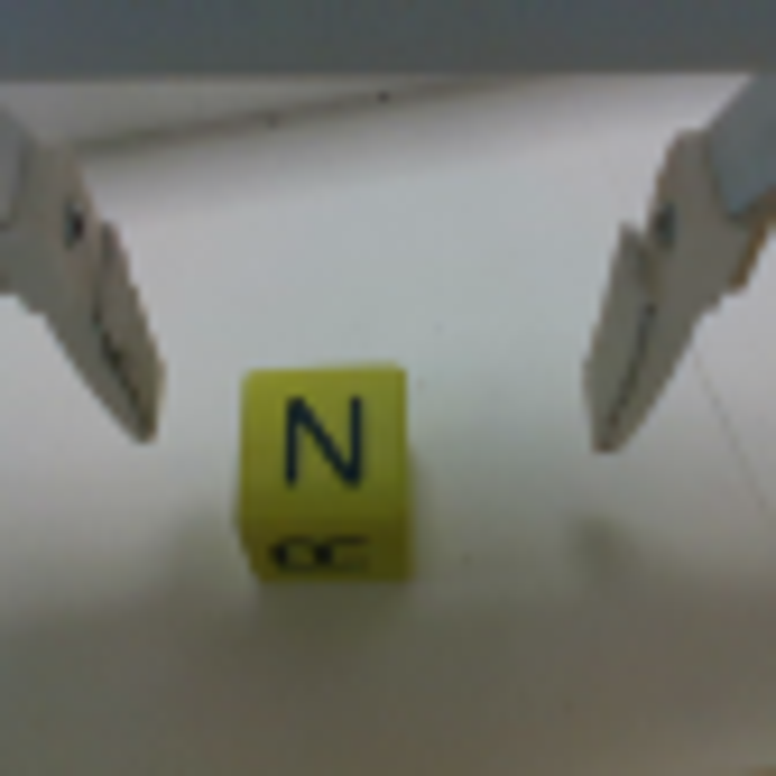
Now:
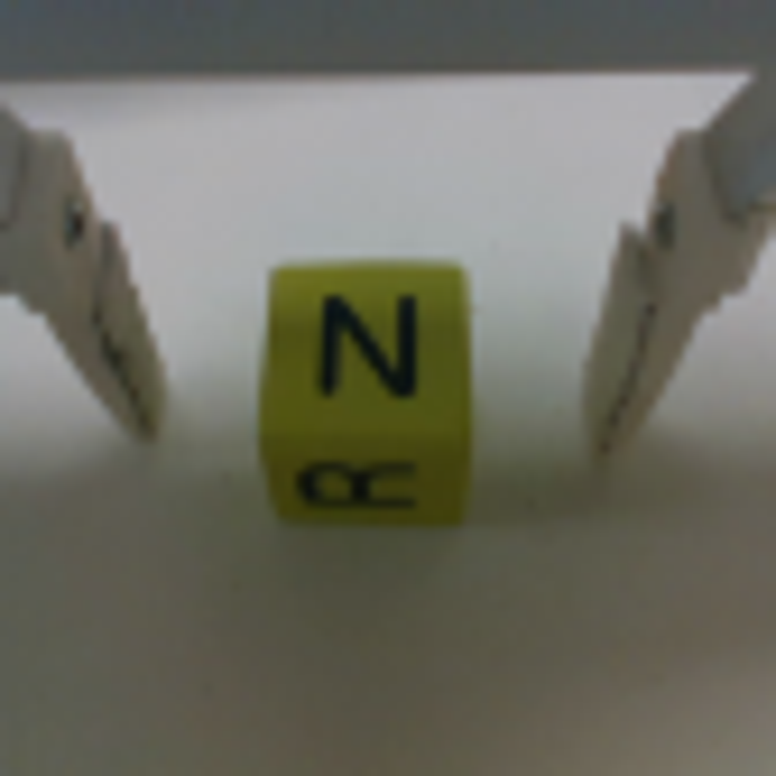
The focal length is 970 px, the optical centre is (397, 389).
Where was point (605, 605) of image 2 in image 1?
[528, 643]
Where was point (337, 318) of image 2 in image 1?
[298, 417]
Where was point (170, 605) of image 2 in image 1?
[168, 657]
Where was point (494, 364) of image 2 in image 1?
[436, 437]
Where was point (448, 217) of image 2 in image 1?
[396, 305]
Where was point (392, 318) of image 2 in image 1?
[344, 416]
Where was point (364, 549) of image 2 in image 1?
[329, 603]
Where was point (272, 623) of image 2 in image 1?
[253, 670]
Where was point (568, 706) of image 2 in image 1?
[498, 730]
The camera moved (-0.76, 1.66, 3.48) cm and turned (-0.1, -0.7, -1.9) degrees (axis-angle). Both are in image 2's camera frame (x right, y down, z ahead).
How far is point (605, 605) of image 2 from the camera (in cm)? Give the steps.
Match in image 1: (528, 643)
Lens distortion: small
Without the rotation = (528, 643) rotated by (0.1, 0.7, 1.9) degrees = (532, 646)
Parallax in x = 532 - 605 = -73 px
Pixels from centre = 532 - 397 = 135 px
Depth = (focal length × move right - pixels from centre × move ahead) / parallax = (970 × (-0.76) - 135 × 3.48) / (-73) = (-737.2 - 469.8) / (-73) = -1207 / (-73) = 16.5 cm
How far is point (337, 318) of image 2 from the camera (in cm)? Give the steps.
Match in image 1: (298, 417)
Lens distortion: small
Without the rotation = (298, 417) rotated by (0.1, 0.7, 1.9) degrees = (309, 412)
Parallax in y = 412 - 318 = 94 px
Pixels from centre = 412 - 389 = 23 px
Depth = (focal length × move down - pixels from centre × move ahead) / parallax = (970 × 1.66 - 23 × 3.48) / 94 = (1610.2 - 80.04) / 94 = 1530.16 / 94 = 16.3 cm
